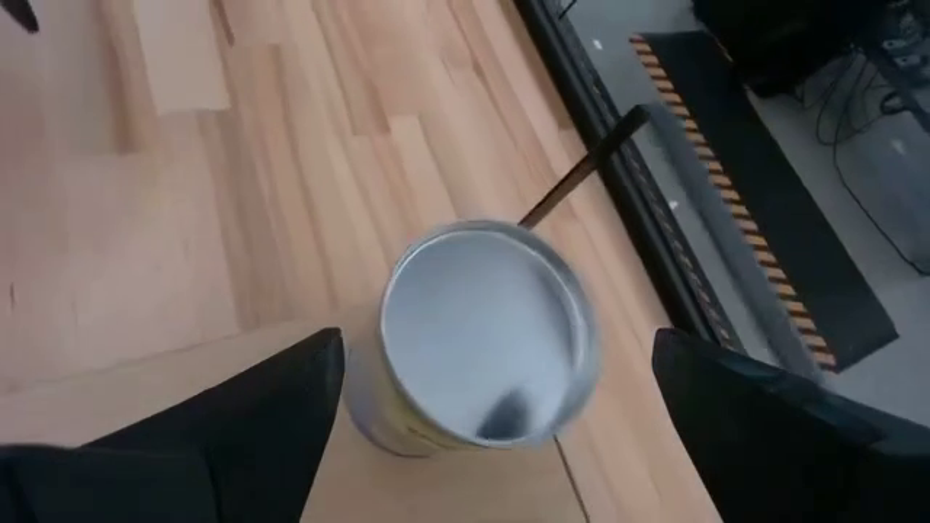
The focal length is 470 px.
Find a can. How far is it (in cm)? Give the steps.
Position in the image: (487, 349)
Edges: (458, 222), (479, 448)
Size in the image = √((479 − 458)² + (448 − 222)²) = 227 px
Real size ≈ 6.5 cm
Depth = focal length × real size / size in the image = 470 × 6.5 / 227 = 13.5 cm
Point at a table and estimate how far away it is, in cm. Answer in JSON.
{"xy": [220, 191], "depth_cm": 27.1}
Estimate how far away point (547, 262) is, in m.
0.150
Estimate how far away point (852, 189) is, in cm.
206.6
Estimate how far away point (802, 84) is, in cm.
217.0
